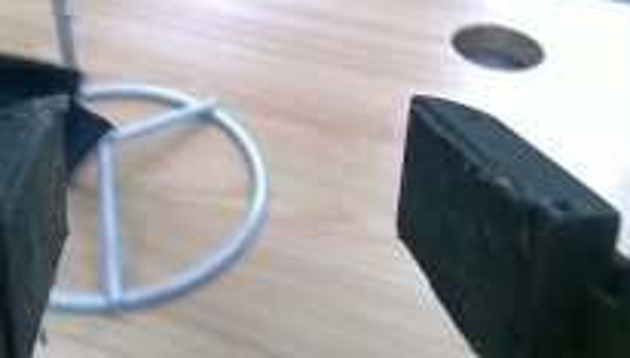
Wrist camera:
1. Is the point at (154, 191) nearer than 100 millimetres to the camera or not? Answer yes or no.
No
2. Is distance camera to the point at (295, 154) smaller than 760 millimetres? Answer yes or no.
Yes
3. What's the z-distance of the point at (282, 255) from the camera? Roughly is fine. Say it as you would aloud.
Two hundred seventy millimetres
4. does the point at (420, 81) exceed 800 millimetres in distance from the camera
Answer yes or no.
No
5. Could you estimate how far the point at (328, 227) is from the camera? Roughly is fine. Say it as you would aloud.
Two hundred eighty-four millimetres
